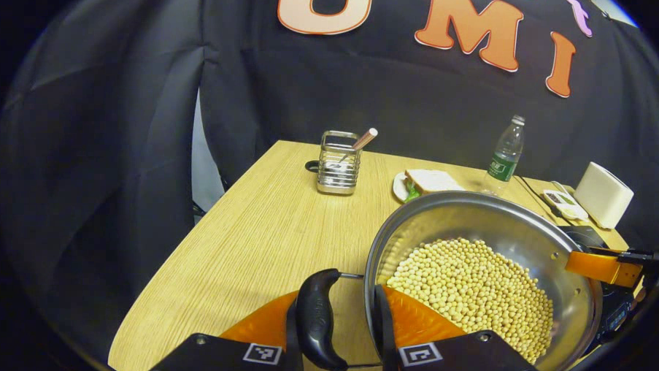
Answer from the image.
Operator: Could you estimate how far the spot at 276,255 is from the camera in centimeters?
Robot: About 27.2 centimeters
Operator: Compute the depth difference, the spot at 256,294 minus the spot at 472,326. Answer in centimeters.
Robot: About 9.0 centimeters
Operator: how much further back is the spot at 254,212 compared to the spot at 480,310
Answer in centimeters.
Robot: About 19.8 centimeters
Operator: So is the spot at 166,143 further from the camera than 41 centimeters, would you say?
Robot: Yep
